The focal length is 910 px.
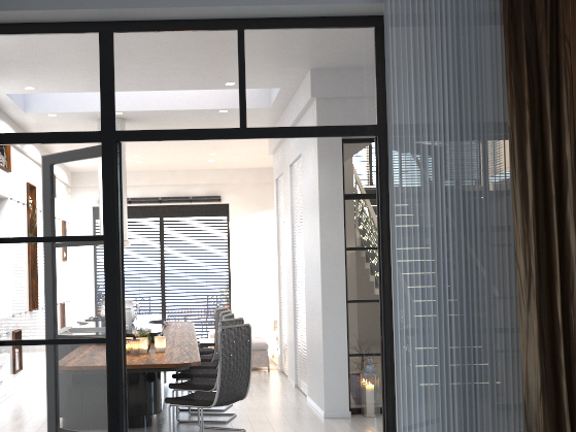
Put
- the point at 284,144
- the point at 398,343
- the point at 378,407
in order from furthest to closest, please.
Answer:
1. the point at 284,144
2. the point at 378,407
3. the point at 398,343

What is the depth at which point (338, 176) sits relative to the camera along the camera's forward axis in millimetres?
8909

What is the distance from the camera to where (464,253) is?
444 centimetres

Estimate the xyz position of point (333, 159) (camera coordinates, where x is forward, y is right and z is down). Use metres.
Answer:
(8.92, 0.43, -0.54)

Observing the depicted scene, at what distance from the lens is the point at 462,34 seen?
452 centimetres

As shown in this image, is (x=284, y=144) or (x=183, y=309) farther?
(x=183, y=309)

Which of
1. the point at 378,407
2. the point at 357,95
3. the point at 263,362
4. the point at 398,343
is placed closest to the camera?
the point at 398,343

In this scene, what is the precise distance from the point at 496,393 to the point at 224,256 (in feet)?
42.8

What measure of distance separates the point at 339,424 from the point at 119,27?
4.96m

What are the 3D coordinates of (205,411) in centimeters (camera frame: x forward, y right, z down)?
(922, -84, 200)

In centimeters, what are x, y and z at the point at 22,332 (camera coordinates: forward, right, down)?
(444, -132, 58)

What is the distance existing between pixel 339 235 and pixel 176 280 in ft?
29.3

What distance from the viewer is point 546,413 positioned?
171 inches

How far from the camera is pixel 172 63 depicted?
461 centimetres

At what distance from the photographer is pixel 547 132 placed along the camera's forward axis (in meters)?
4.41

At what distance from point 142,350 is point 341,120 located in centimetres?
320

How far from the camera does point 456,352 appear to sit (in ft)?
14.5

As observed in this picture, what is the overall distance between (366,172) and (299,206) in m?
1.61

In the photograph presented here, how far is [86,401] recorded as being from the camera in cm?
446

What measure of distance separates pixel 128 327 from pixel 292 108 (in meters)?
4.39

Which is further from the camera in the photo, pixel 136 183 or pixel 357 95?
pixel 136 183

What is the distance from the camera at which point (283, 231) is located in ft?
40.2
